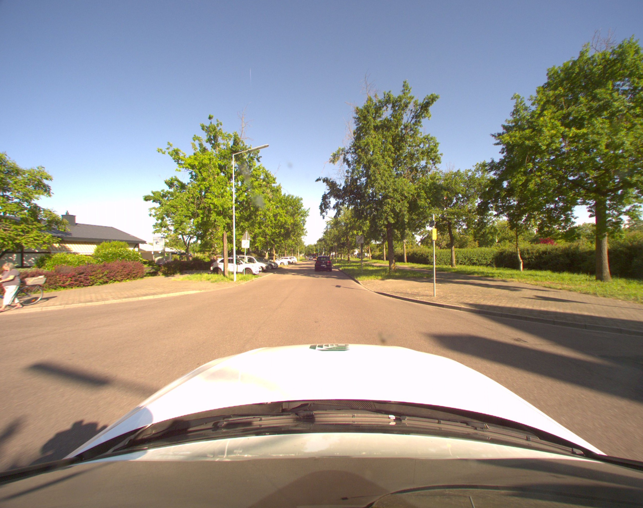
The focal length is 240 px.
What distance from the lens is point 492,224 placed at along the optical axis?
17117 mm

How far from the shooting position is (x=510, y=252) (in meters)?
25.9

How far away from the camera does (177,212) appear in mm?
14203

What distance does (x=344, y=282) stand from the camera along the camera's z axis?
1468 centimetres

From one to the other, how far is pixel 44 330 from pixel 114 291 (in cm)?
755

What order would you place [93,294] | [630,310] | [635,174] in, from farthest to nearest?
[93,294], [635,174], [630,310]

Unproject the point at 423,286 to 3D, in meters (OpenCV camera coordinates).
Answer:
(4.70, 1.59, 11.56)

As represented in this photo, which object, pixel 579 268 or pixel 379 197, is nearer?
pixel 379 197

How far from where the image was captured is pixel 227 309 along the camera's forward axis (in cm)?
730

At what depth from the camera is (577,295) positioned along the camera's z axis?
845cm

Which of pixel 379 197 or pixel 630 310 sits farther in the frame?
pixel 379 197

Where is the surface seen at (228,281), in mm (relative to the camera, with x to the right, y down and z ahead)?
(-6412, 1862, 15741)

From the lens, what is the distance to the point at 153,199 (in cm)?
1393

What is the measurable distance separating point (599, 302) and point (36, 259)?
30.8 m

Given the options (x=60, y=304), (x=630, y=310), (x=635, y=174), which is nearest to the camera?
(x=630, y=310)

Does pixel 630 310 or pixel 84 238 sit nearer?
pixel 630 310

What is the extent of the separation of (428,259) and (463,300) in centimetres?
2577

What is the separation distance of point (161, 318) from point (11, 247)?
15.8 m

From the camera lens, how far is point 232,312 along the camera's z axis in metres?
6.96

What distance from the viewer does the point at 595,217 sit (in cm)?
1020

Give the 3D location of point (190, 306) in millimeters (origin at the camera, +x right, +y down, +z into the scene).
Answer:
(-4473, 1768, 7939)

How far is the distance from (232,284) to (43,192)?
12952 millimetres

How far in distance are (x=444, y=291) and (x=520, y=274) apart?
814 centimetres
